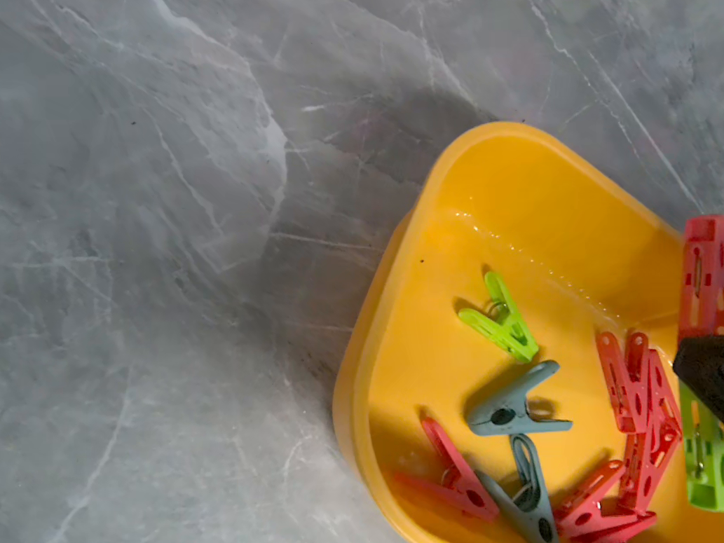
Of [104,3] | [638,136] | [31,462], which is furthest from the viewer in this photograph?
[638,136]

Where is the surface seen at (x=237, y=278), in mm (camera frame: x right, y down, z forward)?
(-55, 4, 212)

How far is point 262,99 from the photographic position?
0.23 meters

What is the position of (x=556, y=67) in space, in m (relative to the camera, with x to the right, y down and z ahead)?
(0.126, -0.122, 0.311)

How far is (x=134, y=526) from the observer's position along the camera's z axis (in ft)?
0.58

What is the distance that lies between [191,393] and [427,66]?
204 millimetres

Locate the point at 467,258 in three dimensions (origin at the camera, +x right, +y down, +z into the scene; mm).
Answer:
(55, -5, 246)

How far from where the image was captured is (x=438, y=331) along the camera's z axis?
0.23m

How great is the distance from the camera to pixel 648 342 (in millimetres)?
270

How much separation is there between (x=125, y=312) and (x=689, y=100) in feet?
1.32

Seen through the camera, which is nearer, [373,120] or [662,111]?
[373,120]

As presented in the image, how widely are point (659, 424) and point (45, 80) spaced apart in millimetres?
334

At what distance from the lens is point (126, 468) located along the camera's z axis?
18.2 centimetres

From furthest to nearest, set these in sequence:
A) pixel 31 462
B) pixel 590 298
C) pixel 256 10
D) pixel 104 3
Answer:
pixel 590 298 → pixel 256 10 → pixel 104 3 → pixel 31 462

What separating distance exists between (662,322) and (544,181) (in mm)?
119

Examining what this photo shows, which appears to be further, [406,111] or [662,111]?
[662,111]

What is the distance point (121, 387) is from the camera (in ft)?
0.61

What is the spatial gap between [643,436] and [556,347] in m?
0.07

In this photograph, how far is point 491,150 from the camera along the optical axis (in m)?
0.21

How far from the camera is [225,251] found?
213mm

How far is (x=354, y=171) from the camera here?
0.24 metres

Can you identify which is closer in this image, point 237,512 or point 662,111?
point 237,512

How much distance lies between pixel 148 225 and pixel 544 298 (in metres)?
0.20
